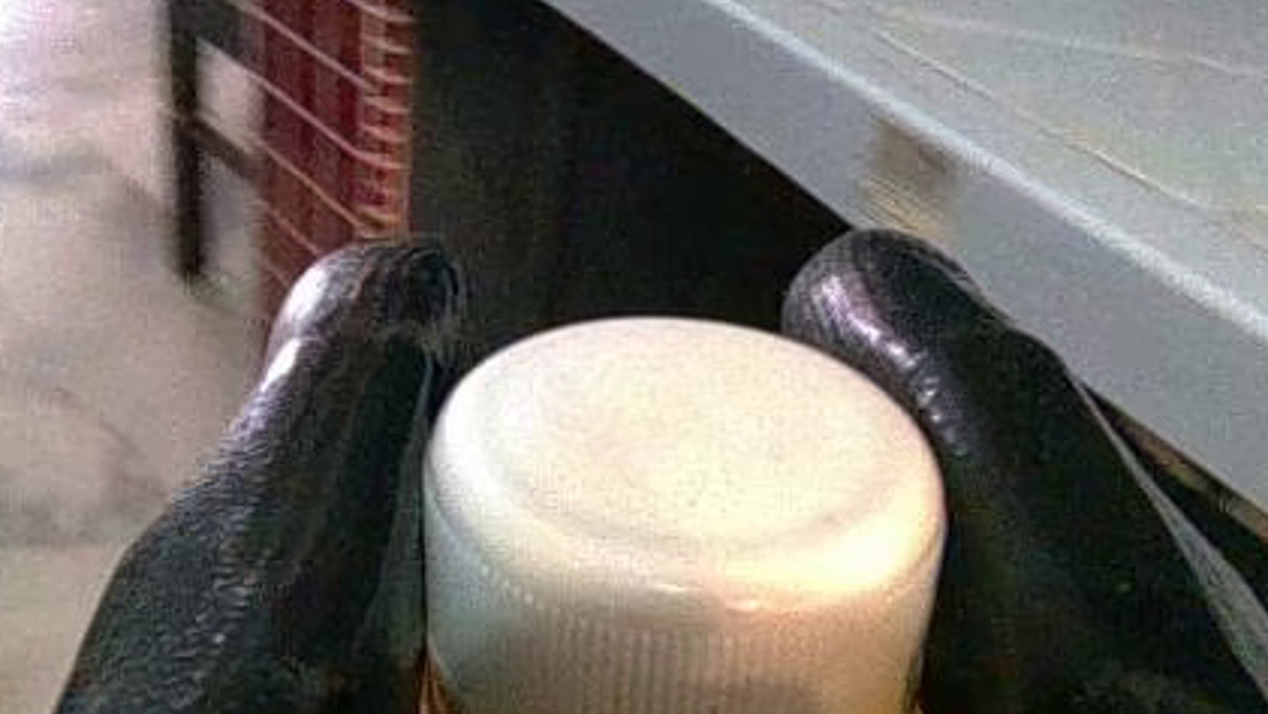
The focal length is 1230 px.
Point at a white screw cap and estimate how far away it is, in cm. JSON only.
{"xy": [679, 567], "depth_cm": 6.0}
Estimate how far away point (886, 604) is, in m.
0.062
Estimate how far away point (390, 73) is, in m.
0.703
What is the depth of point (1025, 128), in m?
0.347
